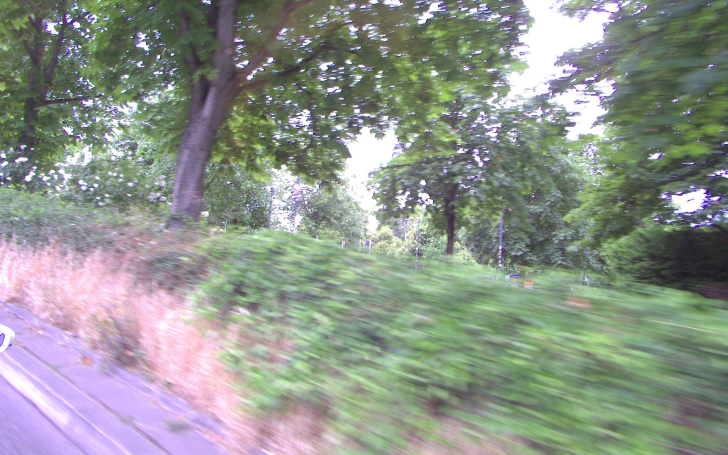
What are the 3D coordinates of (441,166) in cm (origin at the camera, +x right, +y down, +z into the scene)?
(209, -188, 1028)

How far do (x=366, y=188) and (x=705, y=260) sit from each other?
9.13m

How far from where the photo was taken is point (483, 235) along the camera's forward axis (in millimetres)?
22855

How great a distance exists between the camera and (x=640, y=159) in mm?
3334

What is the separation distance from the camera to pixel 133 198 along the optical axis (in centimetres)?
669

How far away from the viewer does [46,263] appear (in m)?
4.42

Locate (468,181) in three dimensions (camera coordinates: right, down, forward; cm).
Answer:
(259, -135, 940)

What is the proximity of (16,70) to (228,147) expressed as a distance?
545cm

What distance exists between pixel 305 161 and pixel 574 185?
18421mm

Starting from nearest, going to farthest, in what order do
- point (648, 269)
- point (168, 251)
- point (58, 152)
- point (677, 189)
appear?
point (168, 251)
point (677, 189)
point (58, 152)
point (648, 269)

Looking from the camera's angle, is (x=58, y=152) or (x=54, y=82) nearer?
(x=54, y=82)

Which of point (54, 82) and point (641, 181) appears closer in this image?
point (54, 82)

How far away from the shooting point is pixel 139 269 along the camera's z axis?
3.74m

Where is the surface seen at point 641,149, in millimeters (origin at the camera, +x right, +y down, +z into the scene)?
(2352, -720, 3192)

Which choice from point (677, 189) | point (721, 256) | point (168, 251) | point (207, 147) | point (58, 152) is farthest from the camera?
point (58, 152)

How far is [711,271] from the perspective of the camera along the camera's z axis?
9.54 meters

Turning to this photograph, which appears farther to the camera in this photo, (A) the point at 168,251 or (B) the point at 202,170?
(B) the point at 202,170

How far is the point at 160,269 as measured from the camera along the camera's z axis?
138 inches

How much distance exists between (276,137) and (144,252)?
538 centimetres

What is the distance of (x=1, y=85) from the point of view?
369 inches

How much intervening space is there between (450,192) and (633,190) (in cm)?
478

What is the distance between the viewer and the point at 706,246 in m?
9.78

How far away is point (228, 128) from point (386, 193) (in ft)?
15.1
